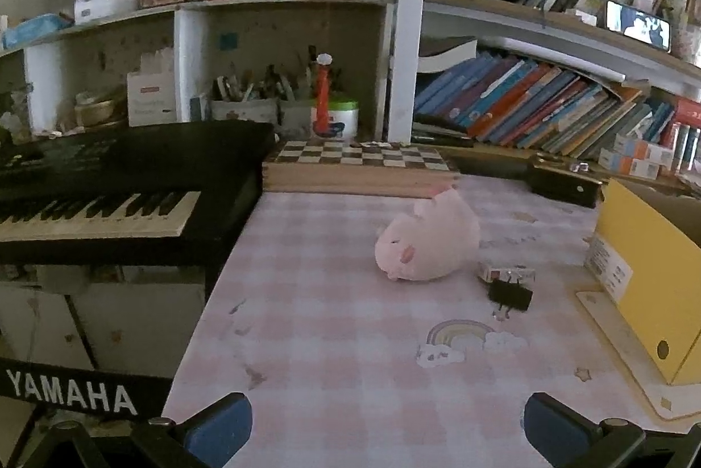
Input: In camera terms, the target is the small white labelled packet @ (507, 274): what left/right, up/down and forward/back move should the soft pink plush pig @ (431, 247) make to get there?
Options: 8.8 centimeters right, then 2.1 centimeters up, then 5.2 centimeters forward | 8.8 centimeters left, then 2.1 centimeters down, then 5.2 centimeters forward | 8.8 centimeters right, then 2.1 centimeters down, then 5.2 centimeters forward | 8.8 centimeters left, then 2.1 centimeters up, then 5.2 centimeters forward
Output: 8.8 centimeters right, then 2.1 centimeters down, then 5.2 centimeters forward
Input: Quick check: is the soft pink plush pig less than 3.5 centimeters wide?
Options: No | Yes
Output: No
